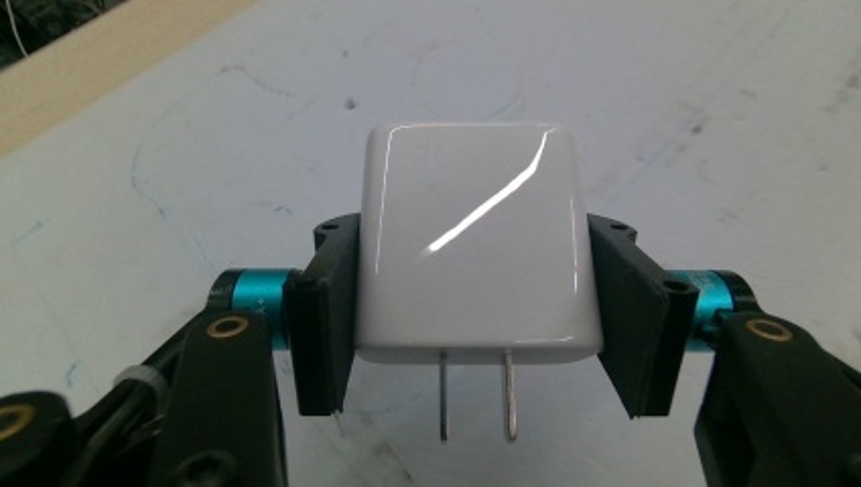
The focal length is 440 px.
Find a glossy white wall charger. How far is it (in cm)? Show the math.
Location: (476, 279)
Opposite edges: (360, 282), (593, 282)
Apparent size = 593 - 360 = 233 px
Real size ≈ 4.8 cm
Distance from the camera = focal length × real size / apparent size = 440 × 4.8 / 233 = 9.1 cm
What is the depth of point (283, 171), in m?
0.207
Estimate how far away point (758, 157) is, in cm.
19.7
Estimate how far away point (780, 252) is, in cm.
17.6
